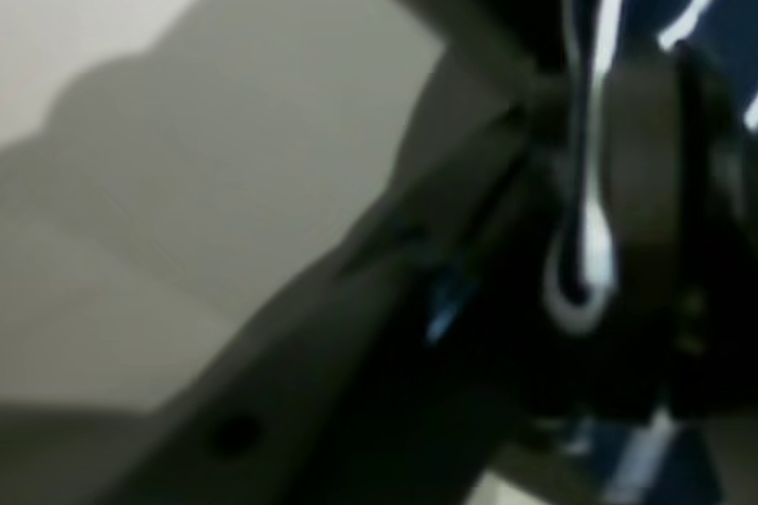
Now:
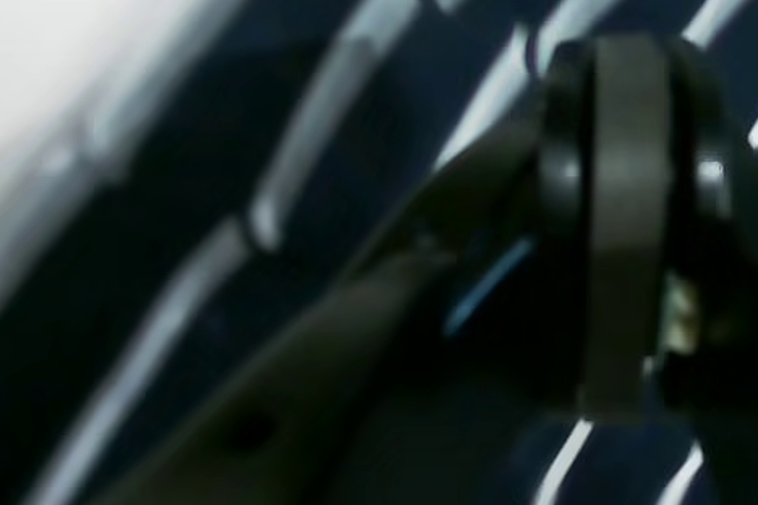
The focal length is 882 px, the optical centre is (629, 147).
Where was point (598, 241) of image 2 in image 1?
moved
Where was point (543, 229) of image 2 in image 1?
on the gripper
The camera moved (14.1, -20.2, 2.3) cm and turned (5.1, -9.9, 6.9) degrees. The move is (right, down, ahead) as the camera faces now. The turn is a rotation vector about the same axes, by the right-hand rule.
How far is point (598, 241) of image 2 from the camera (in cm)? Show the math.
Match in image 1: it moved, so can't triangulate
Estimated depth ≈ 9.4 cm
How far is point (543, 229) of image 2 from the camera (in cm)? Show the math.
Match in image 1: it moves with the camera, so can't triangulate
Estimated depth ≈ 9.3 cm
